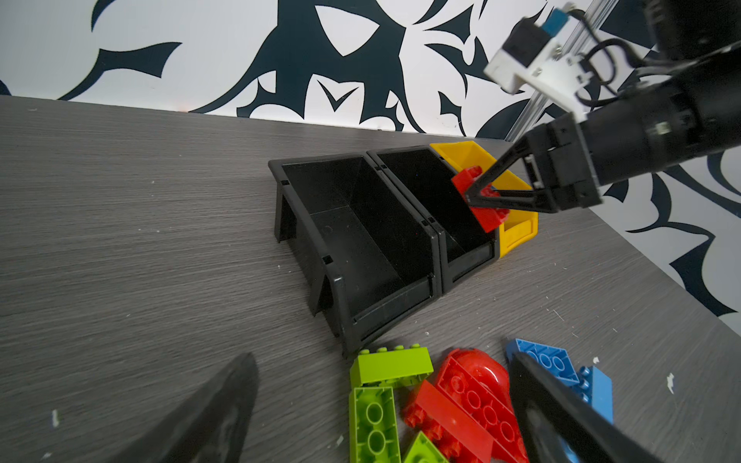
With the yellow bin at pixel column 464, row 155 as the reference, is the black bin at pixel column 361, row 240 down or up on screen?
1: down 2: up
1: down
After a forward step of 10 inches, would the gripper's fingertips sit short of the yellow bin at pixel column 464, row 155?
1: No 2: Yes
2: Yes
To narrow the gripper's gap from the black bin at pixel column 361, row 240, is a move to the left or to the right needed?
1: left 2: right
1: left
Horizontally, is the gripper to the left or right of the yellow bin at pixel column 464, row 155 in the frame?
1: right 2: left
2: left
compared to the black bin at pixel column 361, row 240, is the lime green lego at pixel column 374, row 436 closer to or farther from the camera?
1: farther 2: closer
2: closer
